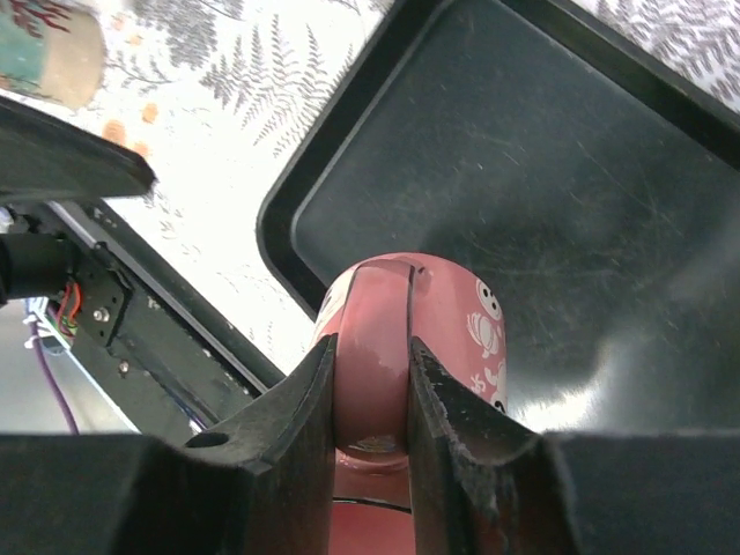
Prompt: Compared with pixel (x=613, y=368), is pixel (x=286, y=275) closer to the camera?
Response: no

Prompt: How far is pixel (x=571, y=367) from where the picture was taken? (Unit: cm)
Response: The distance from the camera to pixel (x=571, y=367) is 28.9 cm.

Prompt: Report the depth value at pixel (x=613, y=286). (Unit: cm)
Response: The distance between the lens and pixel (x=613, y=286) is 27.6 cm.

